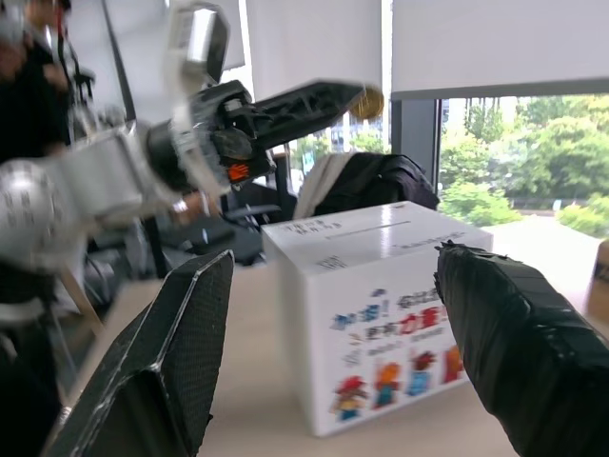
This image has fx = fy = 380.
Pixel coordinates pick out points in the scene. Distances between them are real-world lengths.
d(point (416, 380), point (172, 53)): 27.4 cm
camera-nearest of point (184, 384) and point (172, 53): point (184, 384)
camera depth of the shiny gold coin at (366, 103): 24.7 cm
